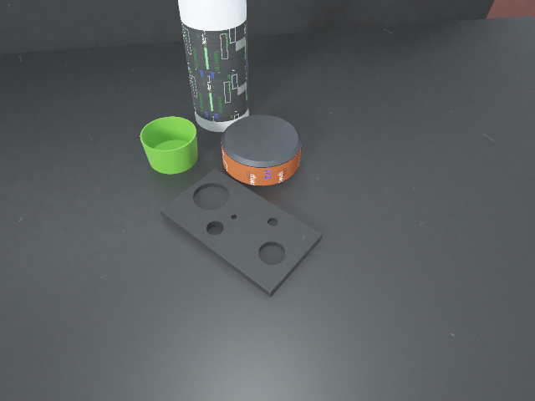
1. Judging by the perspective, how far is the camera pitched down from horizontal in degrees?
49°.
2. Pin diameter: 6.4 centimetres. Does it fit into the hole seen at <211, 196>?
Nope.
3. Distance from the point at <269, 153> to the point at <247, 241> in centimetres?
9.5 centimetres.
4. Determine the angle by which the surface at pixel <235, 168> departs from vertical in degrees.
0°.
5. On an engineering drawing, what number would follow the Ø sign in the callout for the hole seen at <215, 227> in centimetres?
1.6 centimetres.
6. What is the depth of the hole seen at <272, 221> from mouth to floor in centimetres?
0.5 centimetres.
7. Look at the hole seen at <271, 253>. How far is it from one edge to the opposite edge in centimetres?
2.4 centimetres.
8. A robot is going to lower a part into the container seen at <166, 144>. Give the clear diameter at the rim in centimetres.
5.5 centimetres.
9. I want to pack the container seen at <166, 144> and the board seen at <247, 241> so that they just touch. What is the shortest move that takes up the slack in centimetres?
2.7 centimetres.
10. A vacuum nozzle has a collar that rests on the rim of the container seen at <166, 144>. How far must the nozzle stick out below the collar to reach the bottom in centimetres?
3.0 centimetres.
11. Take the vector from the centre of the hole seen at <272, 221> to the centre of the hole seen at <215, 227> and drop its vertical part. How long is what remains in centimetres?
5.4 centimetres.
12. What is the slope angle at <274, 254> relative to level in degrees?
0°.
